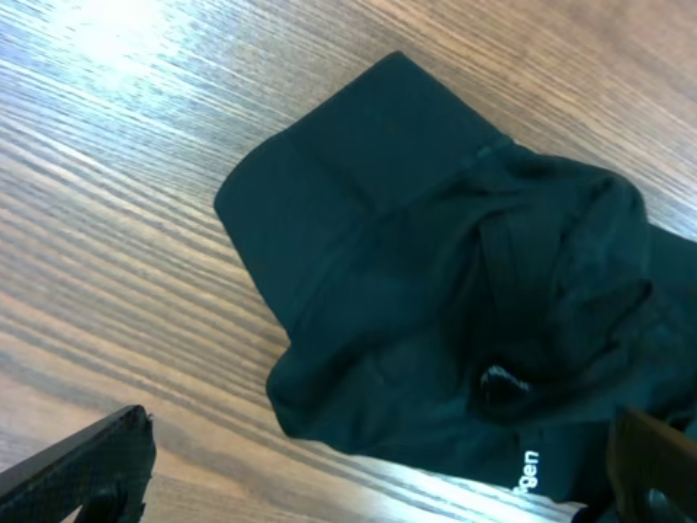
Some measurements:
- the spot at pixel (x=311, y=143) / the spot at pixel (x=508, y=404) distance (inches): 5.9
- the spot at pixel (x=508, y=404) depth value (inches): 7.9
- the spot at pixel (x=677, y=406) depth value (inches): 9.1
